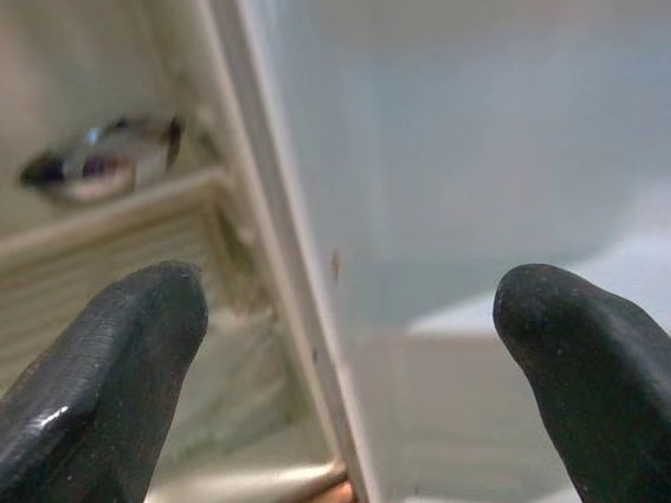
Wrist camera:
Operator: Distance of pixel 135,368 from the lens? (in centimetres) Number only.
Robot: 6.8
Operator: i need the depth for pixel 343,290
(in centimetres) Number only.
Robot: 28.5
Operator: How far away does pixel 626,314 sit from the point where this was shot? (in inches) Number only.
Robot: 2.9
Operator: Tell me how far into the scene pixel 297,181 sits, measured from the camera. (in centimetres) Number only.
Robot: 23.5
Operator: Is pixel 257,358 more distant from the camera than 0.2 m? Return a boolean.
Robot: true
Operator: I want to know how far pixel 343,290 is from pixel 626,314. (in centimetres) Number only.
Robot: 21.6
